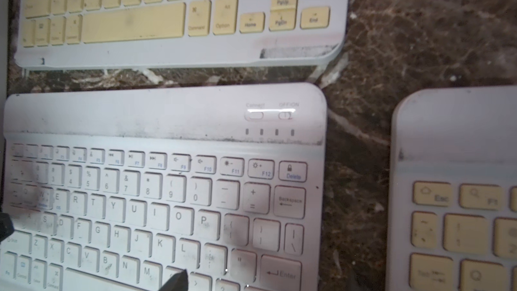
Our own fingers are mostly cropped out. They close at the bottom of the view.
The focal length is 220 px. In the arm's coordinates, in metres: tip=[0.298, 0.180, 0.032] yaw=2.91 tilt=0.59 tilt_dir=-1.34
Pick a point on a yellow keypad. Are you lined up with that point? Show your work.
Yellow keypad: at (482, 197)
Spot straight below the gripper: (277, 264)
Error right in the image ≈ 0.087 m
Error up in the image ≈ 0.037 m
Image right, in the arm's axes = (cos(yaw), sin(yaw)) = (cos(2.91), sin(2.91)) = (-0.973, 0.230)
Image up, in the arm's axes = (-sin(yaw), cos(yaw)) = (-0.230, -0.973)
Move = error right · image right + error up · image up = 0.087 · (-0.973, 0.230) + 0.037 · (-0.230, -0.973) = (-0.093, -0.016) m
Goal = tip + move = (0.298, 0.180) + (-0.093, -0.016) = (0.205, 0.164) m
Distance to move = √((-0.093)² + (-0.016)²) = 0.094 m
Lined up (within 0.02 m)? 0.094 ≥ 0.02, so no
